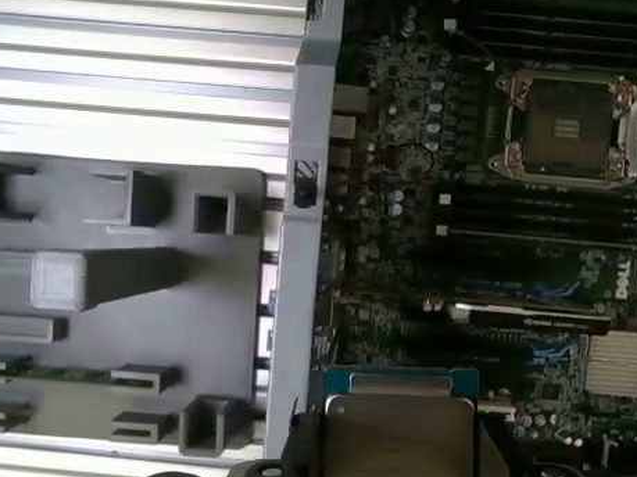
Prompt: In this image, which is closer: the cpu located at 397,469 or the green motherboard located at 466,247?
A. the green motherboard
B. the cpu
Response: B

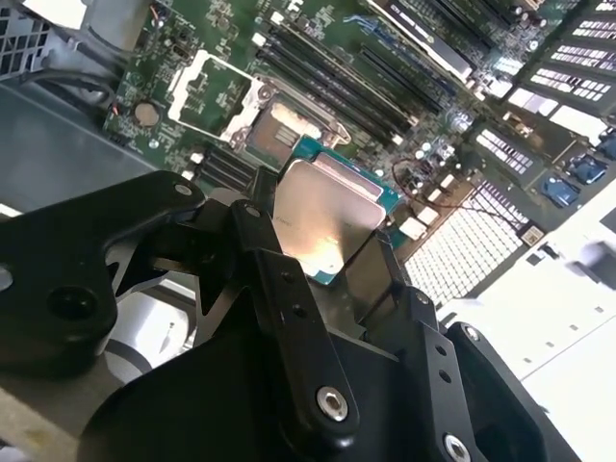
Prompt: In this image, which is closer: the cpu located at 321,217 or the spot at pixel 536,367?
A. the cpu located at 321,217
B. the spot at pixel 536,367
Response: A

